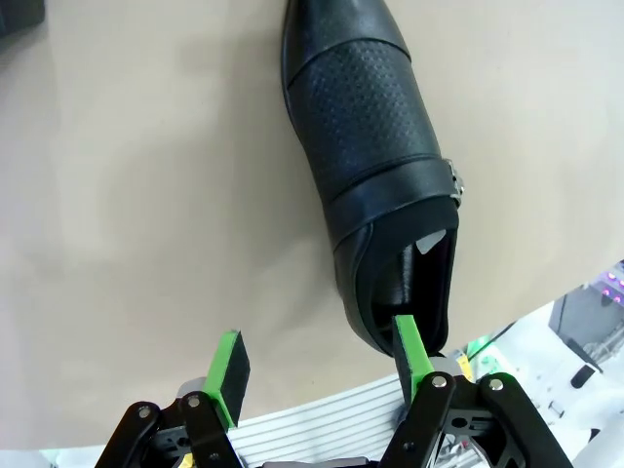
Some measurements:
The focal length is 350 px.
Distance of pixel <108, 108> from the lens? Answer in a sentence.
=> The camera depth at pixel <108, 108> is 0.189 m.
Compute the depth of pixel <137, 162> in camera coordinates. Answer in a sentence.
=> In this image, the depth of pixel <137, 162> is roughly 0.209 m.
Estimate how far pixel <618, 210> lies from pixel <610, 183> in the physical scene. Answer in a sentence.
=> The actual distance between pixel <610, 183> and pixel <618, 210> is close to 0.069 m.
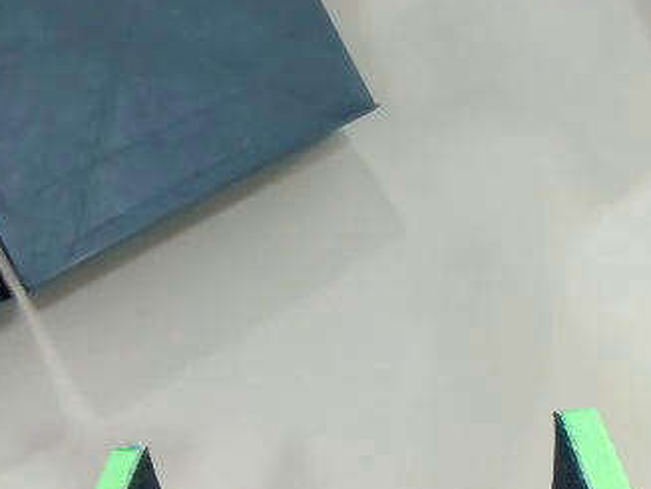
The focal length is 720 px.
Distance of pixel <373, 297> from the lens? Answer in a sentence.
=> The camera depth at pixel <373, 297> is 0.433 m.
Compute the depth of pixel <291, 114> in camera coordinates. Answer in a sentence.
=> In this image, the depth of pixel <291, 114> is roughly 0.384 m.
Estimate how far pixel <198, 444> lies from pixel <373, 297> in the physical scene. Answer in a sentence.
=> The actual distance between pixel <373, 297> and pixel <198, 444> is close to 0.135 m.
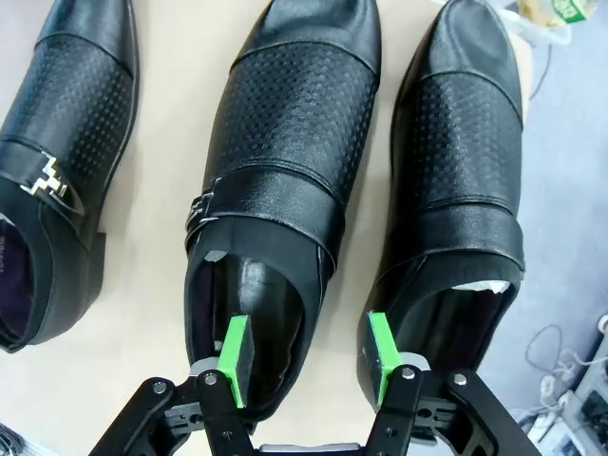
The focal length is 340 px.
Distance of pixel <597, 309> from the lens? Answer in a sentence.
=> The camera depth at pixel <597, 309> is 1.235 m.
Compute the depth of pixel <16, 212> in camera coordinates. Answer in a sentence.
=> In this image, the depth of pixel <16, 212> is roughly 0.140 m.
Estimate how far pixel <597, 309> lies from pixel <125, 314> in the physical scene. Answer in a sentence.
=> The actual distance between pixel <125, 314> and pixel <597, 309> is close to 1.904 m.
